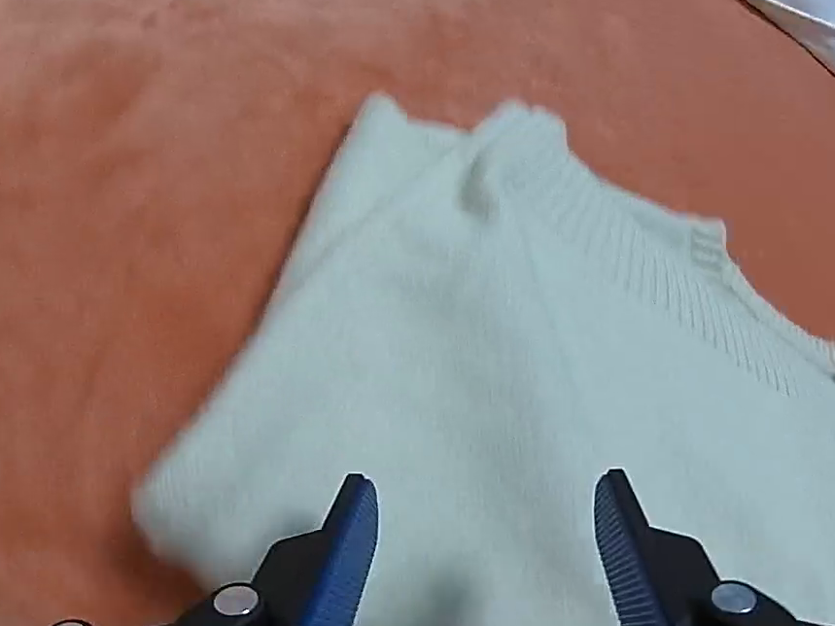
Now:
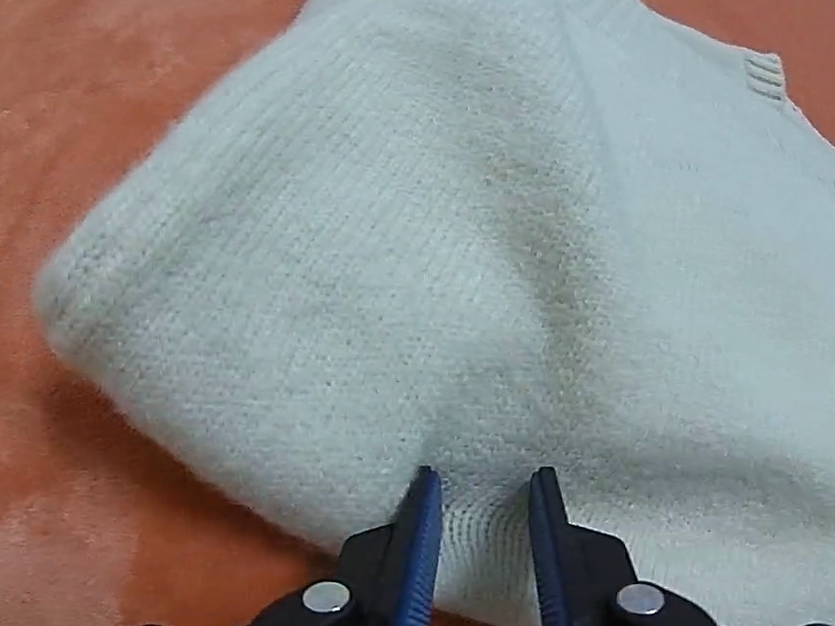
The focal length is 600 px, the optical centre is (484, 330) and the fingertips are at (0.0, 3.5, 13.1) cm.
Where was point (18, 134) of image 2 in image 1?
[68, 314]
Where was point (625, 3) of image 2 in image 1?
[587, 196]
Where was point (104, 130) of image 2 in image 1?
[145, 323]
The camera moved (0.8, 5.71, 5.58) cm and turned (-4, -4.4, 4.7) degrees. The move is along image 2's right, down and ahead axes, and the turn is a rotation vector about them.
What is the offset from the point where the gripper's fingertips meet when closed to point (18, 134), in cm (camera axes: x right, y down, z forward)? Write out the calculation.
Match in image 1: (68, 314)
Lens distortion: too large to triangulate
Depth ≈ 14.5 cm
Right of the camera ≈ -15.3 cm
Down from the camera ≈ -6.5 cm
From the fingertips = (right, down, depth) − fingertips = (-15.3, -6.5, 14.5) − (0.0, 3.5, 13.1) = (-15.3, -10.0, 1.4) cm
If I closed now, would that point be between the fingertips? no
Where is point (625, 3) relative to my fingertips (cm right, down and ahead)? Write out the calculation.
Match in image 1: (587, 196)
Lens distortion: too large to triangulate
Depth ≈ 24.2 cm
Right of the camera ≈ 6.5 cm
Down from the camera ≈ -15.1 cm
From the fingertips = (right, down, depth) − fingertips = (6.5, -15.1, 24.2) − (0.0, 3.5, 13.1) = (6.5, -18.6, 11.1) cm
If I closed now, would that point be between the fingertips? no
